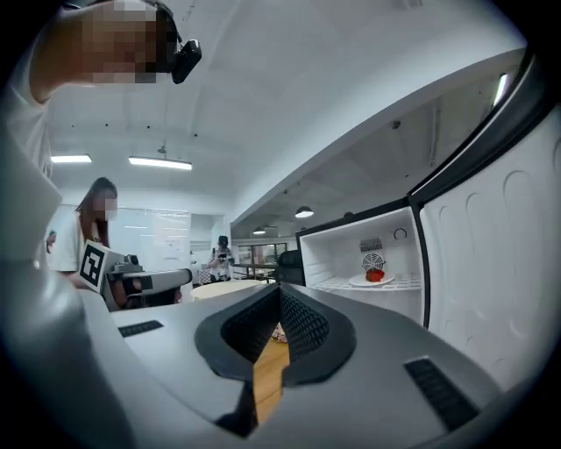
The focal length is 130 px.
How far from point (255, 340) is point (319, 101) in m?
2.092

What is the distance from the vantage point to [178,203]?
2752mm

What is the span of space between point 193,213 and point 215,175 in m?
1.227

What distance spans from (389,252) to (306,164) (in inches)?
54.85

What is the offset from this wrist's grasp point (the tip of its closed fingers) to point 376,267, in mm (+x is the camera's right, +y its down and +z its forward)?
(372, 122, 324)

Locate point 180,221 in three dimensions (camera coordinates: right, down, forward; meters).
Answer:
(-2.429, -0.001, 2.745)

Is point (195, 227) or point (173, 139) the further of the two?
point (195, 227)

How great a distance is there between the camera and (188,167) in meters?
2.060

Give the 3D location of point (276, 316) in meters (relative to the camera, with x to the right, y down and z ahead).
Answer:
(-0.004, 0.079, 0.096)

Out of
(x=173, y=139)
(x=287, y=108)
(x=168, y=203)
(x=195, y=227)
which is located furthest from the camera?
(x=195, y=227)

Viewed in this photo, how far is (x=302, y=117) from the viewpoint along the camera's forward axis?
5.045ft

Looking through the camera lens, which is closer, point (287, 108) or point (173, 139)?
point (287, 108)

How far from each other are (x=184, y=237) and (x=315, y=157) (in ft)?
10.490

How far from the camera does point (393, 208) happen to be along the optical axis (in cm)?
25.6

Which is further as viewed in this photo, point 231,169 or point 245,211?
point 231,169

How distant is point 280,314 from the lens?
0.321ft

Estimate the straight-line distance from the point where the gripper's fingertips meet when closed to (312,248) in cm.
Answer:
43.6

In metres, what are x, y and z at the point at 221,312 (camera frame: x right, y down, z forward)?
(-0.033, 0.050, 0.060)

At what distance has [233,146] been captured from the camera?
2.800 m

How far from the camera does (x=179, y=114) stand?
5.608ft

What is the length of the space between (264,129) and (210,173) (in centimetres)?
197.3

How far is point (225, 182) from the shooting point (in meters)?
3.551

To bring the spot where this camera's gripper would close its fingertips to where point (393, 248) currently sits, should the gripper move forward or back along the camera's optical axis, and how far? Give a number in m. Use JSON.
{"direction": "forward", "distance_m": 0.290}

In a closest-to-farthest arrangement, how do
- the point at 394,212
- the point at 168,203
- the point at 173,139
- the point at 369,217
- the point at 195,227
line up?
the point at 394,212 → the point at 369,217 → the point at 173,139 → the point at 168,203 → the point at 195,227

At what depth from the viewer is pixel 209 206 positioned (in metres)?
3.183

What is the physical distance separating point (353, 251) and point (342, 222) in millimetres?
242

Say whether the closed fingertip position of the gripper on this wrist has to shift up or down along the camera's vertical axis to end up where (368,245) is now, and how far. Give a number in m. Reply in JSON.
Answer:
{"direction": "down", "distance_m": 0.042}
